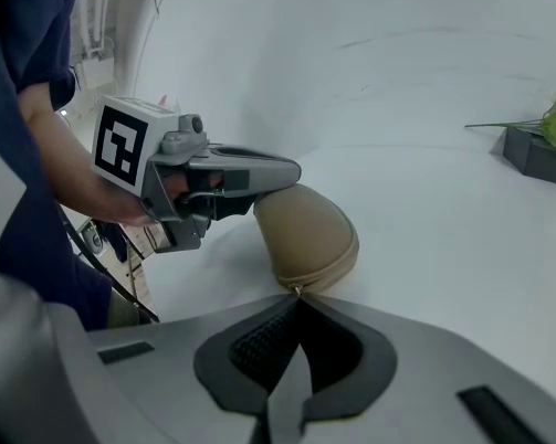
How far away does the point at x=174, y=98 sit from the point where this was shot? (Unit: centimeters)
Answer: The depth is 104.5 centimeters.
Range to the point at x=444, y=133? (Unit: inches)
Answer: About 10.8 inches.
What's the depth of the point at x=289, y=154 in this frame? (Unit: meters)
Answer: About 0.685 meters.
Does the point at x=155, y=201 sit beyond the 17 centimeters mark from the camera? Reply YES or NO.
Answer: NO
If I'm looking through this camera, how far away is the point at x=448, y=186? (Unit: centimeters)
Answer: Maybe 19.2 centimeters.
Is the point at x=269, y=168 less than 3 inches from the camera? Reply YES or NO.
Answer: NO
